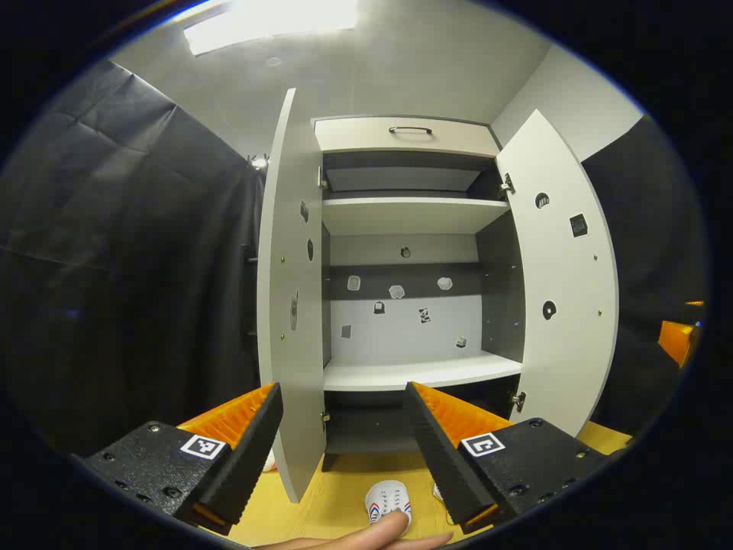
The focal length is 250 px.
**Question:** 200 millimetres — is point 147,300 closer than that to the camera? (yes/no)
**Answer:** No

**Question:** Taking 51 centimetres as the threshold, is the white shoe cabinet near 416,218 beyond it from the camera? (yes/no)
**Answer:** Yes

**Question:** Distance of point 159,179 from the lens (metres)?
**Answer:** 0.477 metres

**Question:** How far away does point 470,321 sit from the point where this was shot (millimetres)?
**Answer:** 761 millimetres

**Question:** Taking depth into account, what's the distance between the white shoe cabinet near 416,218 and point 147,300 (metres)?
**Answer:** 0.811 metres

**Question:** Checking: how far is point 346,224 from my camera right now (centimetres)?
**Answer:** 70.2 centimetres

